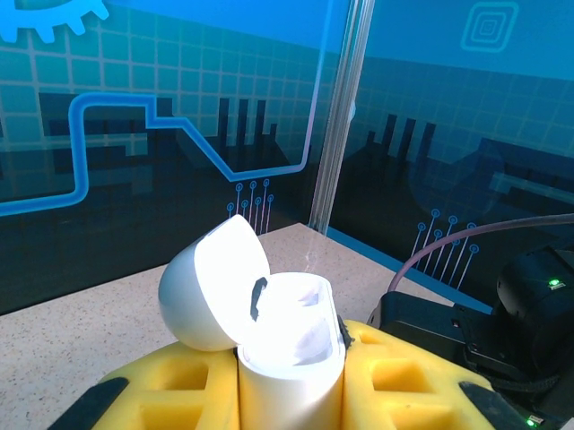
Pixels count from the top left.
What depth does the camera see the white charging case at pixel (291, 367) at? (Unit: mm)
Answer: 64 mm
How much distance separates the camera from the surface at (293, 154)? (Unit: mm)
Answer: 783 mm
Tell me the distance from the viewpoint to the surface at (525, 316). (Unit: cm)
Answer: 19.4 cm
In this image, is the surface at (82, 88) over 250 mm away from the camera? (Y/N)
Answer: Y
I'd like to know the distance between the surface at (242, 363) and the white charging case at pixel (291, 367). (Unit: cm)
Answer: 0.9 cm
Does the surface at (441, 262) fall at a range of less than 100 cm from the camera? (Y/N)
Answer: Y
